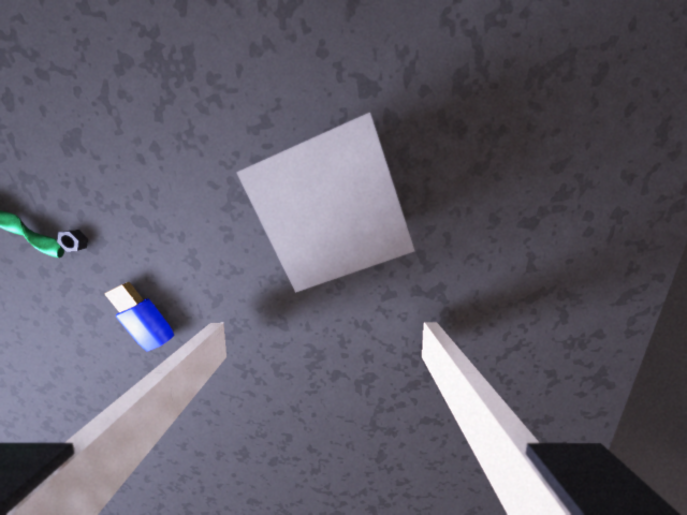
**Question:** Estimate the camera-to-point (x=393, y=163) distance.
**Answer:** 109 millimeters

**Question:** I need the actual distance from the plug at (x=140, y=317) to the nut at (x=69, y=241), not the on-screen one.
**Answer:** 51 millimeters

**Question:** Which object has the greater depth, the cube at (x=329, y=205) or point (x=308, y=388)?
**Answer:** point (x=308, y=388)

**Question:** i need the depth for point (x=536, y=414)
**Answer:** 148 millimeters

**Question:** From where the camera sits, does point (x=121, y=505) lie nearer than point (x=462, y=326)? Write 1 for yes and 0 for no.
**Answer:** 0

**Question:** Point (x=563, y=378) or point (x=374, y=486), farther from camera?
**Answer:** point (x=374, y=486)

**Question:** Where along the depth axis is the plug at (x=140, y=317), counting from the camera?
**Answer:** 129 millimeters

